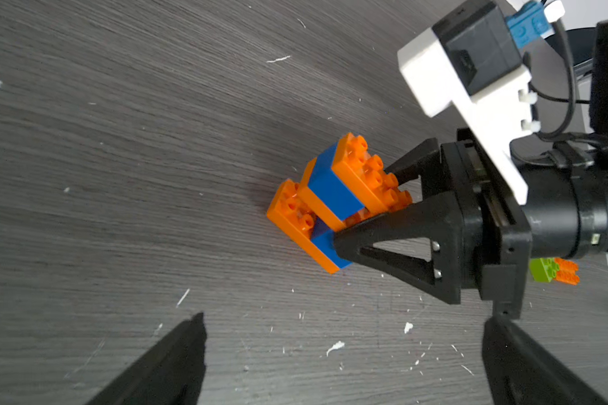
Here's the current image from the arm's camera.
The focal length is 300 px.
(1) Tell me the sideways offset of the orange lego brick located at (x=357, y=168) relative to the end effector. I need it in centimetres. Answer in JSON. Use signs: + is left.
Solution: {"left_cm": -1.2}
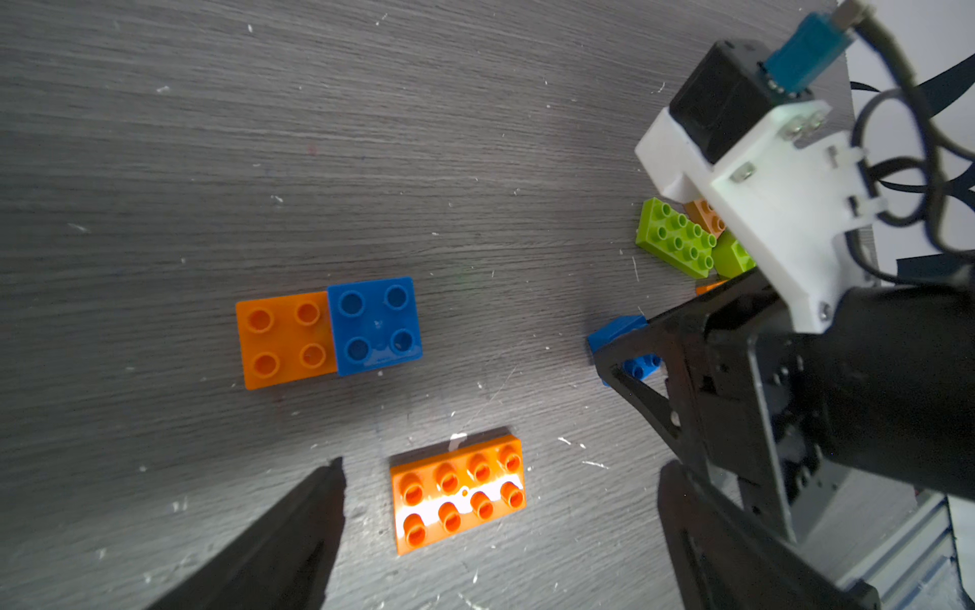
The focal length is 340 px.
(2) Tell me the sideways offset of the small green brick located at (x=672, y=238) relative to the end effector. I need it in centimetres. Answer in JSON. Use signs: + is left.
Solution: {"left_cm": -12.1}
